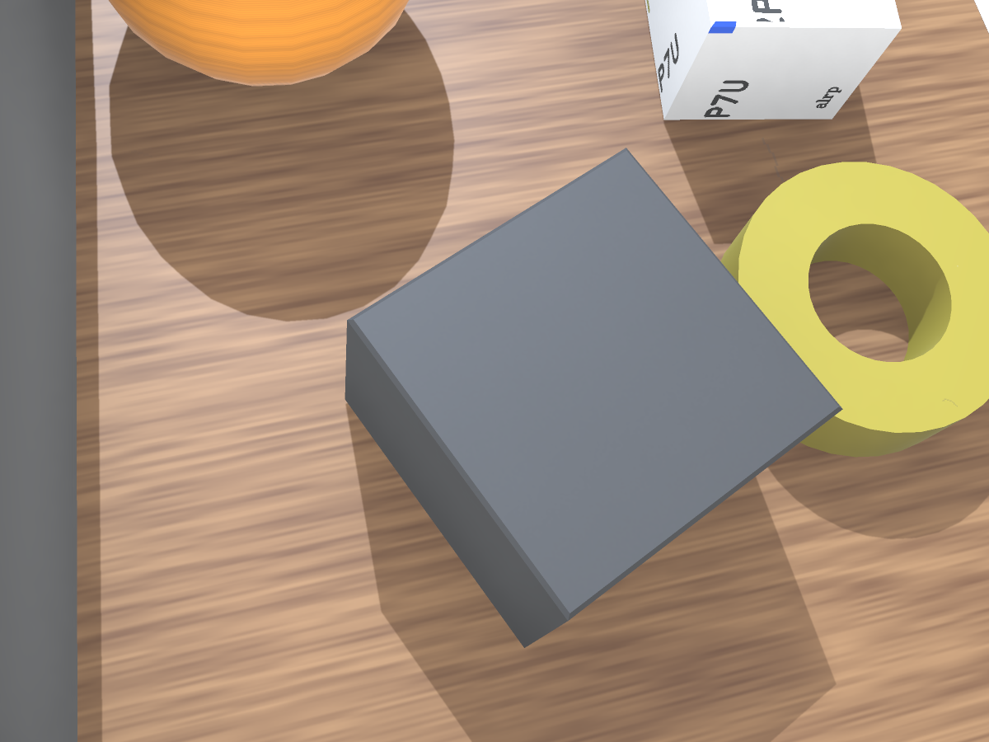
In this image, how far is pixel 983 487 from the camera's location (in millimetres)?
246

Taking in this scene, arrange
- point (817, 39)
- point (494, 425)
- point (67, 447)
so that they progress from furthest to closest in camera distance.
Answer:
1. point (817, 39)
2. point (67, 447)
3. point (494, 425)

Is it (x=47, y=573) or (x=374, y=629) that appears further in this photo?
(x=374, y=629)

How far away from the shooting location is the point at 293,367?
23.4 cm

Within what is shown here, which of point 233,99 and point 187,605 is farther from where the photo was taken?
point 233,99

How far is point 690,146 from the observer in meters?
0.27

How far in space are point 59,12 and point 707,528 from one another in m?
0.17

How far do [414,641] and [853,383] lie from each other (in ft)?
0.34

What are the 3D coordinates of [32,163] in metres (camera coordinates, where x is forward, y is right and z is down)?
(0.202, -0.084, -0.038)

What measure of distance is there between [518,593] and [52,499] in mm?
85

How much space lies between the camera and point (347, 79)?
0.26 metres

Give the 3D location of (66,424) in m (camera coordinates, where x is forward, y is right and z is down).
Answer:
(0.214, -0.082, 0.010)

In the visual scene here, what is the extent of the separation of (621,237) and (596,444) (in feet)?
0.13

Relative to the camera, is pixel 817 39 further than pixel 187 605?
Yes

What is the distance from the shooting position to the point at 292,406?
0.23m

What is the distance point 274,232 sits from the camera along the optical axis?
243 millimetres

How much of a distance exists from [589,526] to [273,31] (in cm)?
11.2

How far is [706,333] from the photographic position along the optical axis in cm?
19.8

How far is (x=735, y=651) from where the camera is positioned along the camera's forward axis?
226 mm

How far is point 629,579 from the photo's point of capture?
228mm

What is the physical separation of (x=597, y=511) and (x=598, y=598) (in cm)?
4.8

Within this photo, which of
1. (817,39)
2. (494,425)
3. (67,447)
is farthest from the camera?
(817,39)

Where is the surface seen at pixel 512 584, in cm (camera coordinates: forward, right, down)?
(19.8, 0.3, 3.8)
